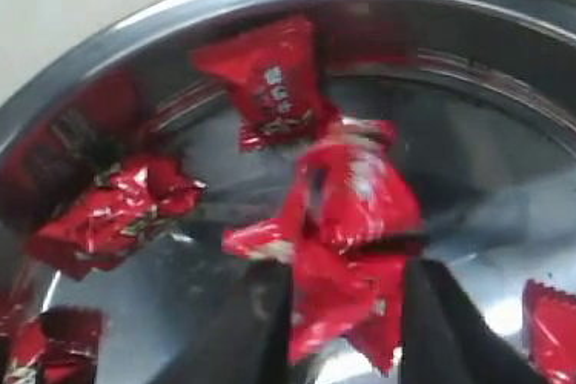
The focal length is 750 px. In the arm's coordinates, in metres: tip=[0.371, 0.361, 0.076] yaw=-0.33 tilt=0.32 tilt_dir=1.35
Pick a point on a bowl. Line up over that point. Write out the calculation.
Bowl: pixel (19, 128)
Spot straight below the gripper: (357, 219)
Error right in the picture: about -0.074 m
Error up in the picture: about 0.025 m
Picture right, in the arm's axes = (cos(yaw), sin(yaw)) = (cos(-0.33), sin(-0.33)) = (0.946, -0.324)
Picture up, in the arm's axes = (-sin(yaw), cos(yaw)) = (0.324, 0.946)
Move = error right * picture right + error up * picture up = -0.074 * (0.946, -0.324) + 0.025 * (0.324, 0.946) = (-0.062, 0.048) m
Target = tip + move = (0.371, 0.361) + (-0.062, 0.048) = (0.309, 0.409) m
Distance to move = sqrt((-0.062)^2 + 0.048^2) = 0.078 m
Lined up before the move (within 0.02 m)? 0.078 >= 0.02, so no
